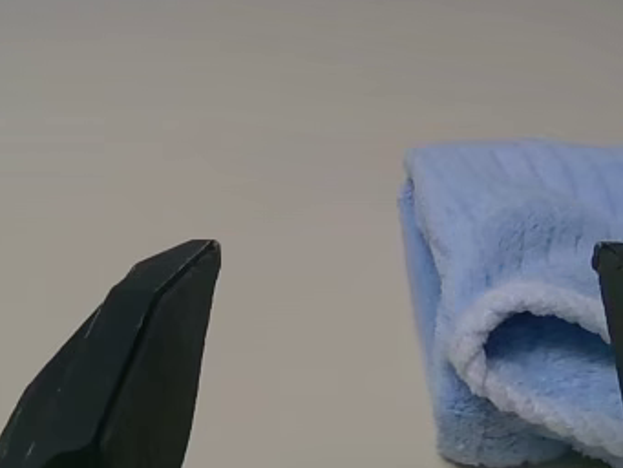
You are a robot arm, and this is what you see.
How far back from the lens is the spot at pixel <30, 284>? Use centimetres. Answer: 27.0 cm
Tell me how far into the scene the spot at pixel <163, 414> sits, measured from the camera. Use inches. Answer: 3.9 in
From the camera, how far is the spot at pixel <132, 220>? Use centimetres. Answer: 31.0 cm
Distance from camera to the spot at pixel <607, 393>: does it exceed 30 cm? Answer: no
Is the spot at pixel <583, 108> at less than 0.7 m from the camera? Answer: yes
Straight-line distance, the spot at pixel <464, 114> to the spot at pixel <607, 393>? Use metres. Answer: 0.264 m
